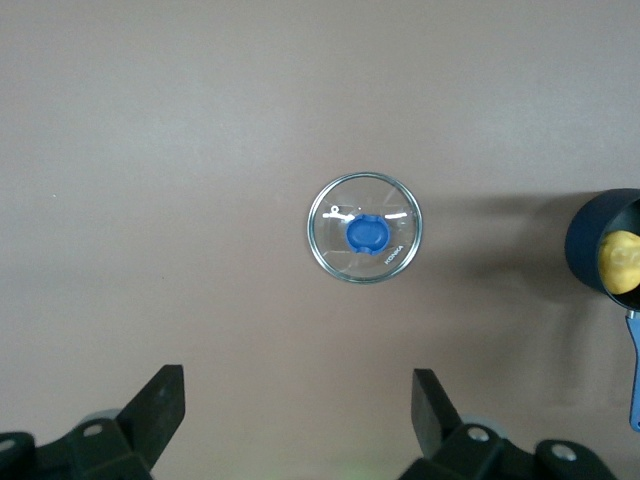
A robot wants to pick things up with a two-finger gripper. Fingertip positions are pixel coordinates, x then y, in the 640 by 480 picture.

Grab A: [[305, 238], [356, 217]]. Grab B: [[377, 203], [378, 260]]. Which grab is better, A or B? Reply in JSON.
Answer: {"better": "B", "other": "finger_hits_object"}

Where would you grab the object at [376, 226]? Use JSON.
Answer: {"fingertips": [[341, 245], [391, 219]]}

